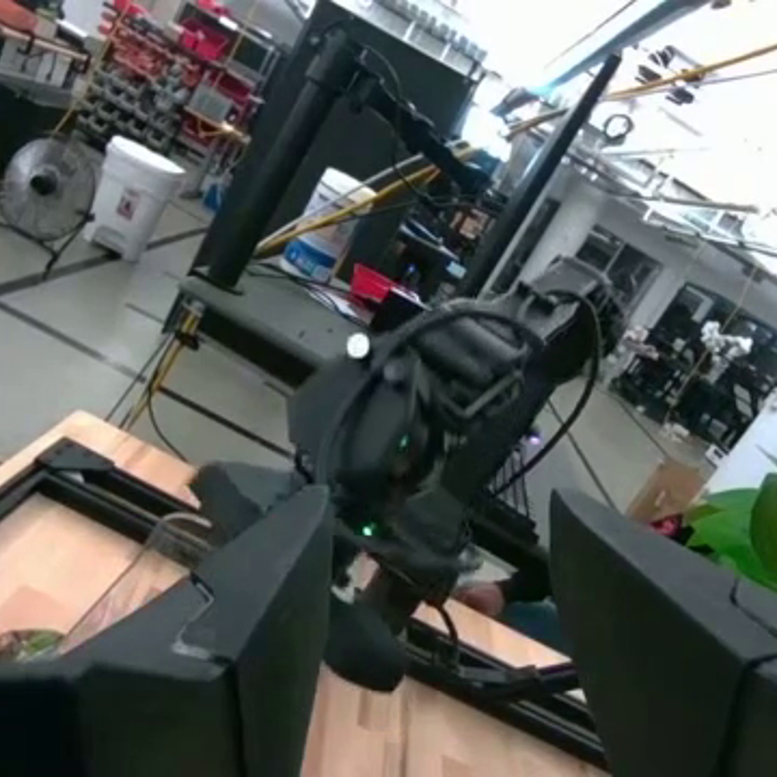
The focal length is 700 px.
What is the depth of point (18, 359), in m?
2.56
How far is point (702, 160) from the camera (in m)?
4.72
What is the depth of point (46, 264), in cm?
343.3
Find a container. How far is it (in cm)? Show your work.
Position in the image: (139, 184)
Opposite edges: (104, 244), (150, 151)
Size in the image = √((150 - 104)² + (244 - 151)²) = 104 px
Physical size ≈ 55.5 cm
Distance from the camera = focal length · physical size / size in the image = 700 · 55.5 / 104 = 373.6 cm
